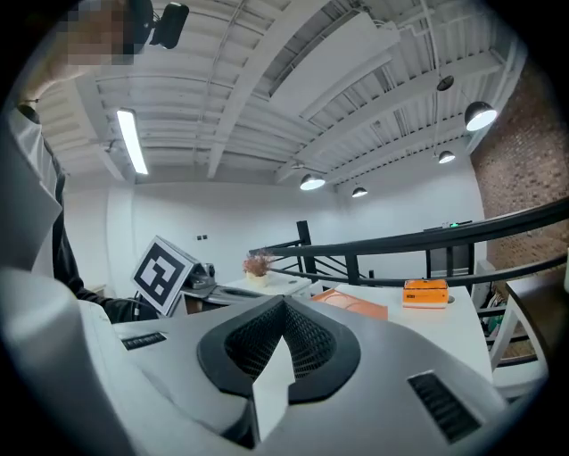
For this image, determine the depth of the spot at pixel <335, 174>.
4.70 metres
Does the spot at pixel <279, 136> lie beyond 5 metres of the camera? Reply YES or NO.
NO
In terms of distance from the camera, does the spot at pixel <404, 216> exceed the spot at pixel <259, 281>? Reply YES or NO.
YES
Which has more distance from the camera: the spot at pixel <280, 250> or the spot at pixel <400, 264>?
the spot at pixel <400, 264>
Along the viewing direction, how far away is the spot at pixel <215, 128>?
2.11 metres
